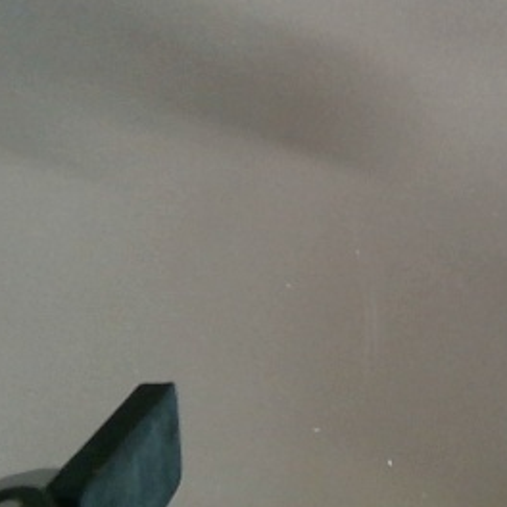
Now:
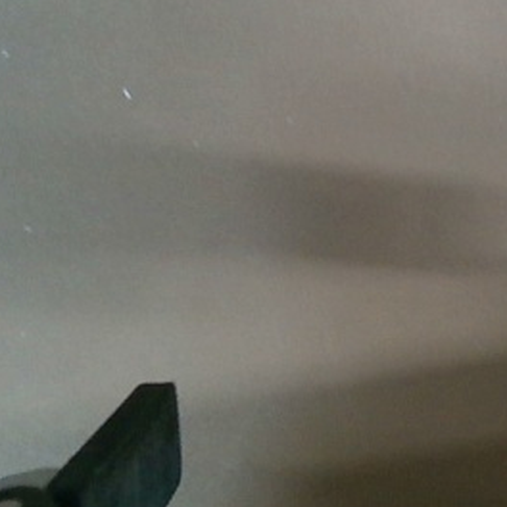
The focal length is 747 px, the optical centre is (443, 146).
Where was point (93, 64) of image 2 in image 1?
[375, 442]
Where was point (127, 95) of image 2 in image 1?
[391, 461]
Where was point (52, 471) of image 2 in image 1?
on the gripper
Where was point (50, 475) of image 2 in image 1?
on the gripper
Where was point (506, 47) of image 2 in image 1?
out of view
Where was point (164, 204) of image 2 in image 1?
out of view
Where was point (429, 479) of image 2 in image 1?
out of view
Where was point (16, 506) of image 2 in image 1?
on the gripper
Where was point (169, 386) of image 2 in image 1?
on the gripper
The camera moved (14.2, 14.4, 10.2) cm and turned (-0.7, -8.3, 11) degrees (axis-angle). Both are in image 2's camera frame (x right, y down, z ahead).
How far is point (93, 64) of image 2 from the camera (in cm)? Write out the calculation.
In image 1: (375, 442)
Lens distortion: small
With the camera's turn undone = (375, 442) rotated by (0.7, 8.3, -11) degrees = (540, 429)
Parallax in x = 540 - 93 = 447 px
Pixels from centre = 540 - 443 = 97 px
Depth = (focal length * move right - pixels from centre * move ahead) / parallax = (747 * 14.2 - 97 * 10.2) / 447 = (10607.4 - 989.4) / 447 = 9618 / 447 = 21.5 cm
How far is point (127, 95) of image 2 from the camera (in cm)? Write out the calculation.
In image 1: (391, 461)
Lens distortion: small
With the camera's turn undone = (391, 461) rotated by (0.7, 8.3, -11) degrees = (559, 446)
Parallax in x = 559 - 127 = 432 px
Pixels from centre = 559 - 443 = 116 px
Depth = (focal length * move right - pixels from centre * move ahead) / parallax = (747 * 14.2 - 116 * 10.2) / 432 = (10607.4 - 1183.2) / 432 = 9424.2 / 432 = 21.8 cm
